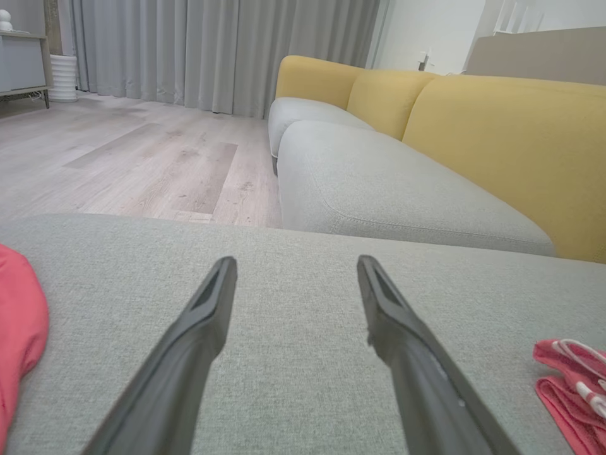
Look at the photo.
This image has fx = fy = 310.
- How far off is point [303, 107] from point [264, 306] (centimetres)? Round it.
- approximately 193 cm
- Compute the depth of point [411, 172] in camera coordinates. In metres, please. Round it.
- approximately 0.83 m
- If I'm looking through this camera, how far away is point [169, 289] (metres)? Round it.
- approximately 0.25 m
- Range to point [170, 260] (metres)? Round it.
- approximately 0.29 m
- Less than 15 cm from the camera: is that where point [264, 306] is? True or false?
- false
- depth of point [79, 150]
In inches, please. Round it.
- approximately 63 in
